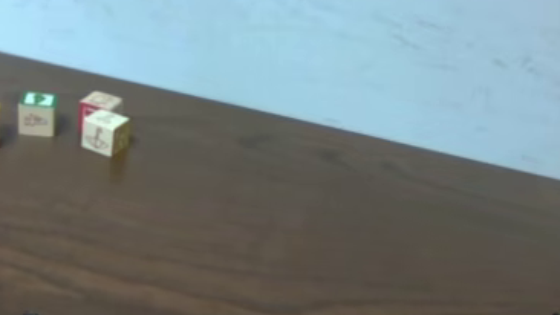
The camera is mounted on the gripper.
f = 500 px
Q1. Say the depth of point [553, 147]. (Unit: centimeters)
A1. ~64.0 centimeters

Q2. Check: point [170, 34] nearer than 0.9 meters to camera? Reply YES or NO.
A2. YES

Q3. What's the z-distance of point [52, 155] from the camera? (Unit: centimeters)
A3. ~43.6 centimeters

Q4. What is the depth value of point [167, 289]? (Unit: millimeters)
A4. ~332 millimeters

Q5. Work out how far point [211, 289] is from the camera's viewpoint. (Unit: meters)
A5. ~0.341 meters

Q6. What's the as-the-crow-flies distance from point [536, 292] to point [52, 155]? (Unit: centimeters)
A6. ~44.1 centimeters

